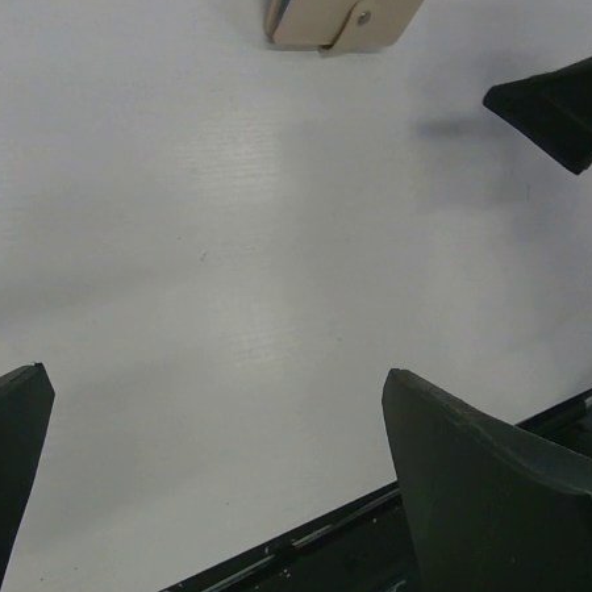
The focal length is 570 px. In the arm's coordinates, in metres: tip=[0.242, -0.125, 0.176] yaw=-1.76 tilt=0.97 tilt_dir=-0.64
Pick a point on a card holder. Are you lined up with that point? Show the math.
Card holder: at (334, 21)
Spot straight below the gripper: (52, 331)
Error right in the image ≈ 0.167 m
Error up in the image ≈ 0.188 m
Image right, in the arm's axes = (cos(yaw), sin(yaw)) = (cos(-1.76), sin(-1.76)) = (-0.188, -0.982)
Image up, in the arm's axes = (-sin(yaw), cos(yaw)) = (0.982, -0.188)
Move = error right × image right + error up × image up = 0.167 × (-0.188, -0.982) + 0.188 × (0.982, -0.188) = (0.153, -0.199) m
Target = tip + move = (0.242, -0.125) + (0.153, -0.199) = (0.395, -0.324) m
Length of the move = √(0.153² + (-0.199)²) = 0.251 m
Lined up (within 0.02 m)? 0.251 ≥ 0.02, so no
